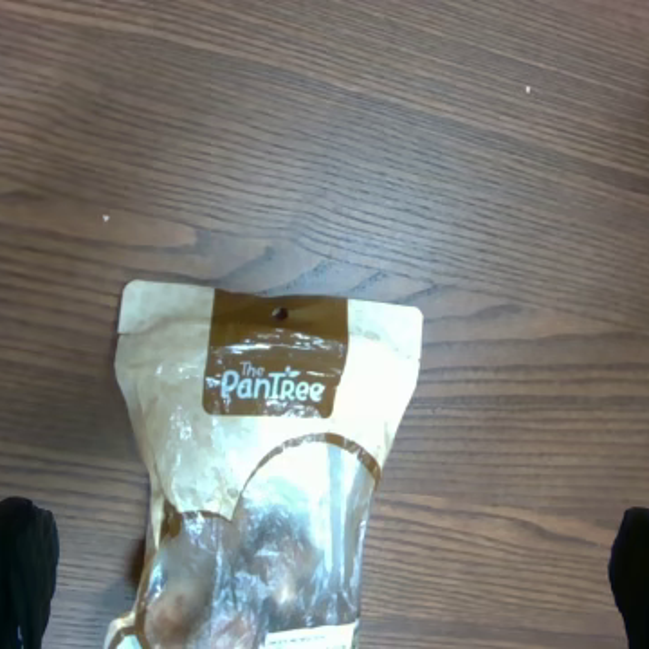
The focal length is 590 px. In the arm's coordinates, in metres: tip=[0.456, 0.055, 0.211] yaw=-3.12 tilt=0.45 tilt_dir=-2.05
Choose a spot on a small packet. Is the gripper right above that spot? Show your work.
Small packet: pixel (267, 379)
Where the gripper would land: (234, 370)
Error right in the picture ≈ 0.016 m
Error up in the picture ≈ -0.004 m
Picture right, in the arm's axes = (cos(yaw), sin(yaw)) = (cos(-3.12), sin(-3.12)) = (-1.000, -0.022)
Picture up, in the arm's axes = (-sin(yaw), cos(yaw)) = (0.022, -1.000)
Move = error right × picture right + error up × picture up = 0.016 × (-1.000, -0.022) + (-0.004) × (0.022, -1.000) = (-0.016, 0.004) m
Goal = tip + move = (0.456, 0.055) + (-0.016, 0.004) = (0.440, 0.059) m
Length of the move = √((-0.016)² + 0.004²) = 0.016 m
Lined up (within 0.02 m)? 0.016 < 0.02, so yes
